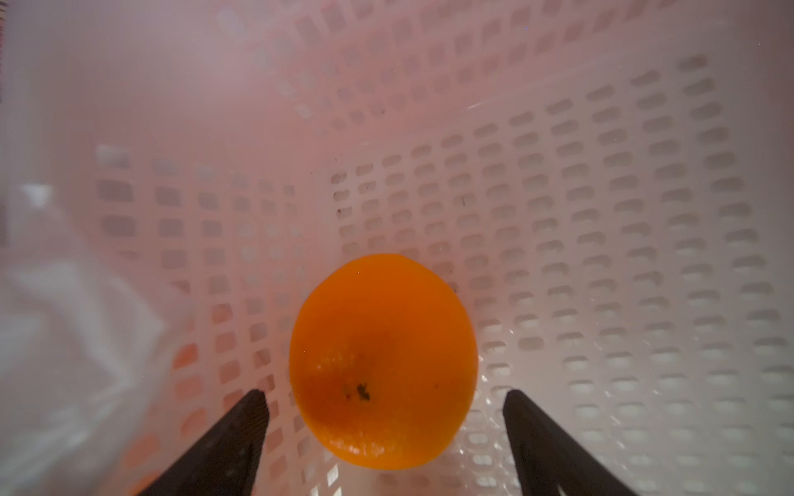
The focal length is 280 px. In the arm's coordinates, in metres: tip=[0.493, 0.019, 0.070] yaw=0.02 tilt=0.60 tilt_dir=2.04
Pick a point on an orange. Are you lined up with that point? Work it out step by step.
Orange: pixel (382, 344)
Going straight down, the gripper lands at: (385, 405)
Gap right in the image: about 0.000 m
Gap up in the image: about 0.021 m
Image right, in the arm's axes = (cos(yaw), sin(yaw)) = (cos(0.02), sin(0.02)) = (1.000, 0.020)
Image up, in the arm's axes = (-sin(yaw), cos(yaw)) = (-0.020, 1.000)
Move = gap right * image right + gap up * image up = 0.000 * (1.000, 0.020) + 0.021 * (-0.020, 1.000) = (0.000, 0.021) m
Target = tip + move = (0.493, 0.019) + (0.000, 0.021) = (0.493, 0.040) m
Distance to move = sqrt(0.000^2 + 0.021^2) = 0.021 m
Lined up (within 0.02 m)? 0.021 >= 0.02, so no
